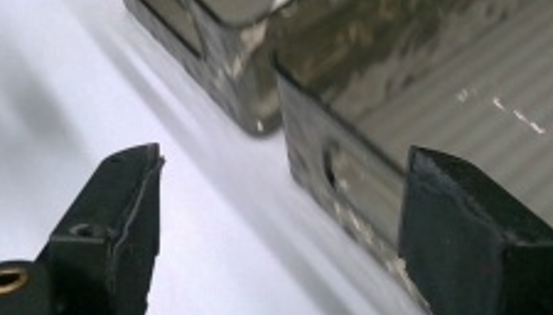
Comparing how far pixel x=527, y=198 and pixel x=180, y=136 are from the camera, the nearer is pixel x=527, y=198.
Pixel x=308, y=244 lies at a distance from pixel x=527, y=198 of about 9.6 cm.
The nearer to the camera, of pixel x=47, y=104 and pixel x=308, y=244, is pixel x=308, y=244.
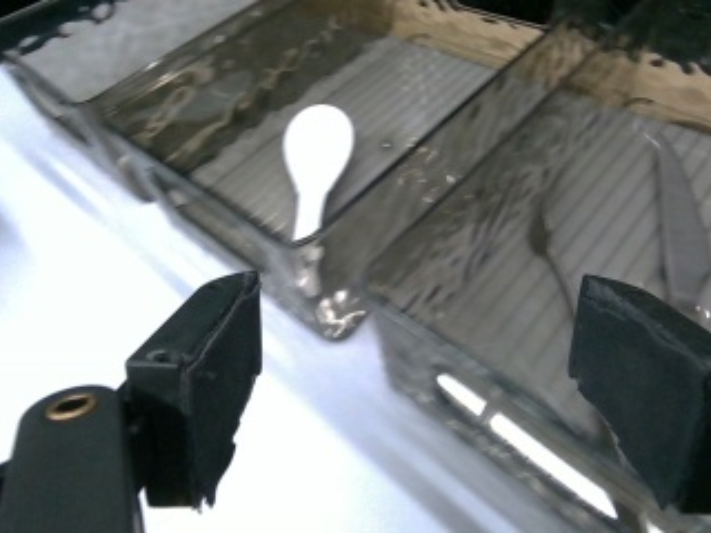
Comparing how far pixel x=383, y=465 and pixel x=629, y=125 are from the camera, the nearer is pixel x=383, y=465.
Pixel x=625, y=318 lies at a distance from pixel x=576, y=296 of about 15.8 cm.
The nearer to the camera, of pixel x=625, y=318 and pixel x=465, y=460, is pixel x=625, y=318.
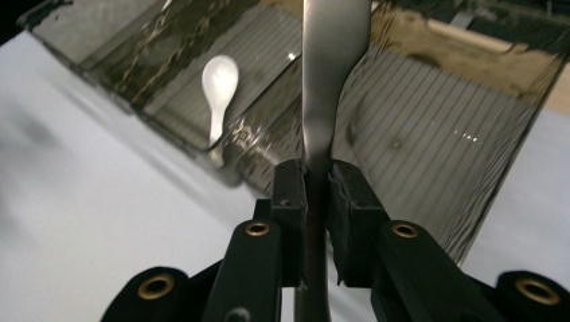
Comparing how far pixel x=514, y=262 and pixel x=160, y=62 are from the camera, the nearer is pixel x=514, y=262.
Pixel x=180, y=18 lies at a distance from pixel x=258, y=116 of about 19.0 cm.
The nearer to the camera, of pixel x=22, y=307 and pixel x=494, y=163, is pixel x=494, y=163.
